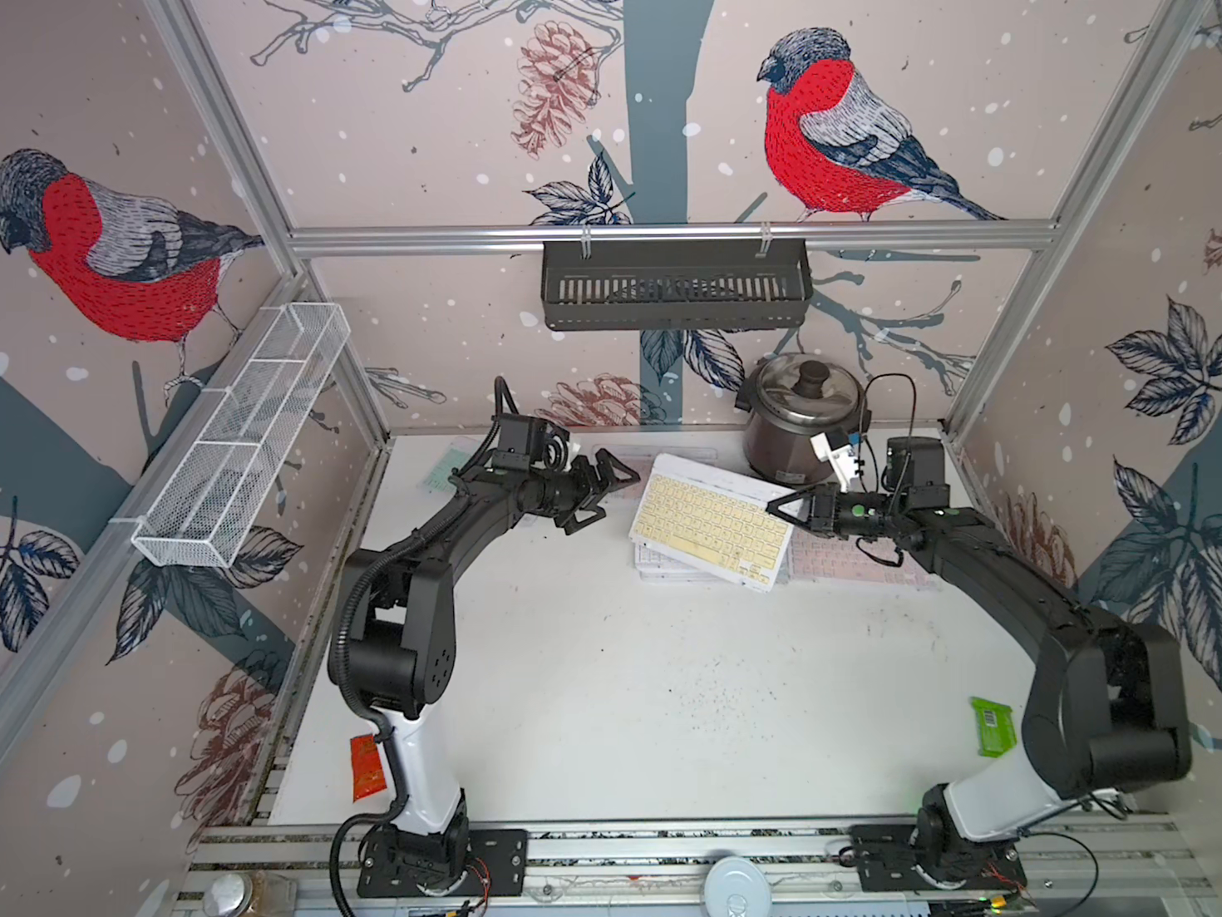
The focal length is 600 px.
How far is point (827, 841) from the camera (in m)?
0.790
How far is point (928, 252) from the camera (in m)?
0.989
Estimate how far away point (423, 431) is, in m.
1.265
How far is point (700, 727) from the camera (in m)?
0.857
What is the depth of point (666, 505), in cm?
93.3
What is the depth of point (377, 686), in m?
0.532
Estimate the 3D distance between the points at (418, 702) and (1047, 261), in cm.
109.5
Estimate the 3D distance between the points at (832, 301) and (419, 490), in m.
0.832
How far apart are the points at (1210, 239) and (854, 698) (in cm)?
70.8
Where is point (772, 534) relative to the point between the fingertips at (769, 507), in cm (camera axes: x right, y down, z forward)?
0.2, 3.7, -1.1
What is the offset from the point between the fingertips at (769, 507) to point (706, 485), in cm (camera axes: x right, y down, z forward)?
-8.2, -3.0, 5.7
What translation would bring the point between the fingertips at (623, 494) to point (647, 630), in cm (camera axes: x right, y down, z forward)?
3.6, 21.7, 2.9
